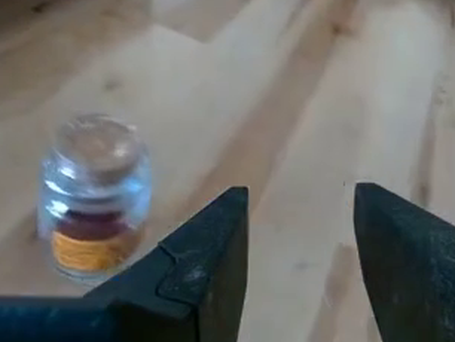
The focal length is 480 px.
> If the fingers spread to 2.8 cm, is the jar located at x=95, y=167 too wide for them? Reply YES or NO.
YES
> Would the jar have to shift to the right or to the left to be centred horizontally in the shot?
right
